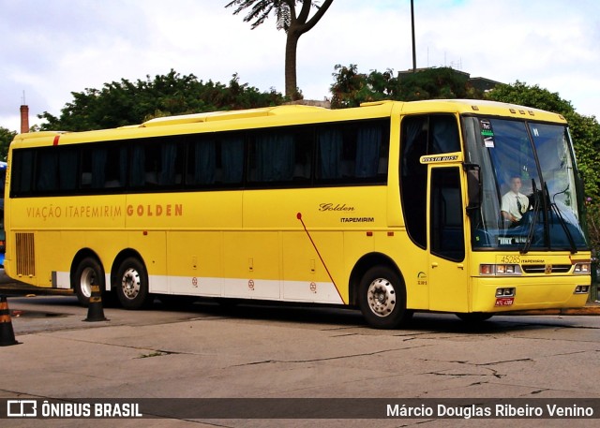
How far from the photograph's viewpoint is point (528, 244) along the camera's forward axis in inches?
647

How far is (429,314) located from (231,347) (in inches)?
289

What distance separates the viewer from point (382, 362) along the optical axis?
1320 cm

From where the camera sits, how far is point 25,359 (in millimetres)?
14180

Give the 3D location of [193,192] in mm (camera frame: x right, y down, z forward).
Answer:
(-2039, -413, 20938)

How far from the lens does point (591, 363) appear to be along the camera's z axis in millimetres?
12719

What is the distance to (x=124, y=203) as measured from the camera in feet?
73.6

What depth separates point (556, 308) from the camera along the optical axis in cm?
1711

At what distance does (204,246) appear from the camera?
20.8 m

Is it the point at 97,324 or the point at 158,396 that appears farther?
the point at 97,324

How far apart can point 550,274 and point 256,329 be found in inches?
189

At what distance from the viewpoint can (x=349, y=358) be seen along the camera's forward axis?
1372 centimetres

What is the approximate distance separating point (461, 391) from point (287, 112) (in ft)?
32.0

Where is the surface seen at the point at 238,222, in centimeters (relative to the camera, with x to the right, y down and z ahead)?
(-113, 15, 2005)

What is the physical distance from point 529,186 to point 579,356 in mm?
3999

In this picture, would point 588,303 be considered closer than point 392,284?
No

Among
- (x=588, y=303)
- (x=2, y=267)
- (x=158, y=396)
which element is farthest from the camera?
(x=2, y=267)

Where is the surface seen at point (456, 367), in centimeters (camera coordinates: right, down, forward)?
(180, 177, 1260)

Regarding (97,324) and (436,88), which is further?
(436,88)

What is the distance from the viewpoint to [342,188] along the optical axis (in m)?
18.1

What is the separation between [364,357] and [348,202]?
15.4 feet

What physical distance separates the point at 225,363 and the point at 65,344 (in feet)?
11.4

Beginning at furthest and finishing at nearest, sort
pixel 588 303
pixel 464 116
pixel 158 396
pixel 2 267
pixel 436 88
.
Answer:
pixel 436 88 → pixel 2 267 → pixel 588 303 → pixel 464 116 → pixel 158 396
